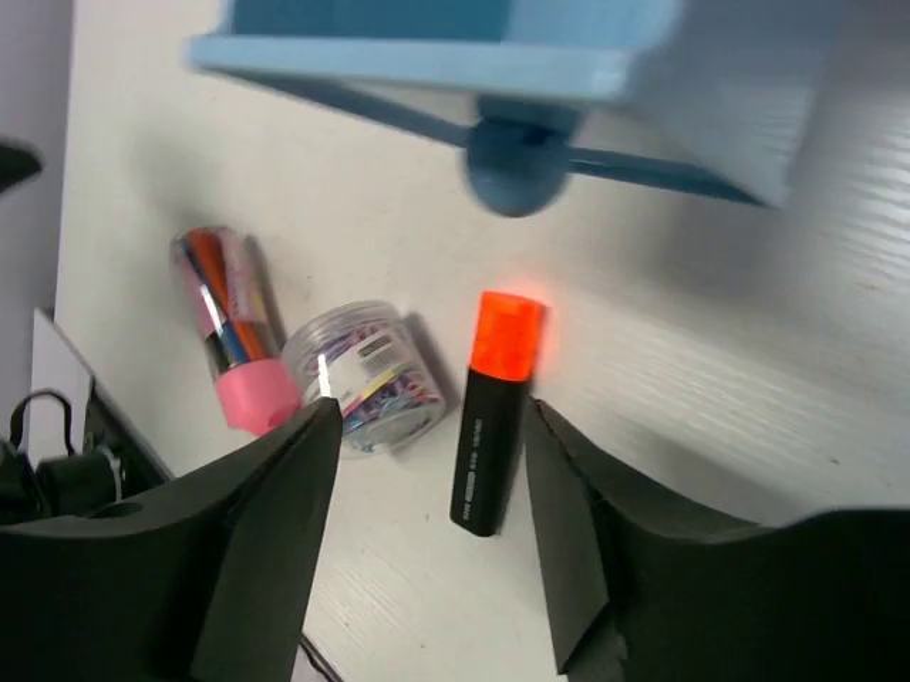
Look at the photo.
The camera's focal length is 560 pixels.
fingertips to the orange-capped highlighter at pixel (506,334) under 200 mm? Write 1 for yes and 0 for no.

1

